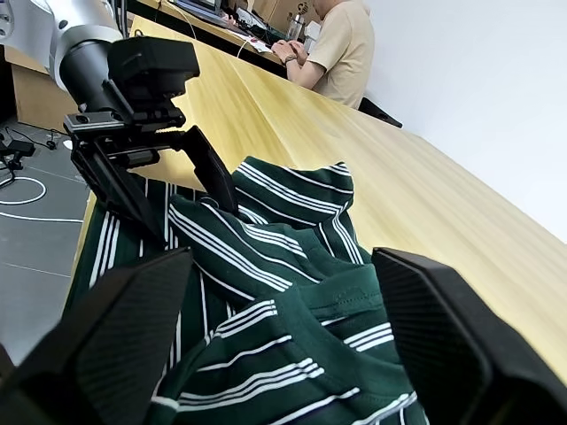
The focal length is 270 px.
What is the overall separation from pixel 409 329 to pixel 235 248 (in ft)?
0.417

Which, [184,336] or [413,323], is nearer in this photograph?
[413,323]

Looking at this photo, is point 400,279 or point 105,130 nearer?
point 400,279

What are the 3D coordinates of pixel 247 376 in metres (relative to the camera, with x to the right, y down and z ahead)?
(-0.017, 0.070, 0.128)

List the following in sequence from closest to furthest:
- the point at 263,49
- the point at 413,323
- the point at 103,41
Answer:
1. the point at 413,323
2. the point at 103,41
3. the point at 263,49

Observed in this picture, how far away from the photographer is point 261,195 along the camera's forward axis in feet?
0.775

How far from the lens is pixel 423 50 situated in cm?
100.2

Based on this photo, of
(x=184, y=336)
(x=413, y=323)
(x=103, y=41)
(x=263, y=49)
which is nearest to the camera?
(x=413, y=323)

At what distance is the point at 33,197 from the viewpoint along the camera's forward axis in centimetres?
96.8

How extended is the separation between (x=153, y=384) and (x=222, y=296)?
93 mm

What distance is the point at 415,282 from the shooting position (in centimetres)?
7.3

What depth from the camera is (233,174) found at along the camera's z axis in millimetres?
240

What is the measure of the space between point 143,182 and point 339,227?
0.170 m

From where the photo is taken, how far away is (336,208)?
0.243 meters

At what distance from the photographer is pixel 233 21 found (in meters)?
1.263

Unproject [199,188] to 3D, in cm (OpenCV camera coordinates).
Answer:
(-8.0, -3.9, 25.5)

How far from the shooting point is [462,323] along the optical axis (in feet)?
0.187

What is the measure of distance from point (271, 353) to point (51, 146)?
1480mm

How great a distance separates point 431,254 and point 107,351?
0.358 m

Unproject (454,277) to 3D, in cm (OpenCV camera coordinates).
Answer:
(4.3, 1.2, 6.9)

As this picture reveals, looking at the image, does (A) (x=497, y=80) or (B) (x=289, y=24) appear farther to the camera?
(B) (x=289, y=24)

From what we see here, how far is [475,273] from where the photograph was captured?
0.347 metres

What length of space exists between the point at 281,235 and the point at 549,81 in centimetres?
90.9
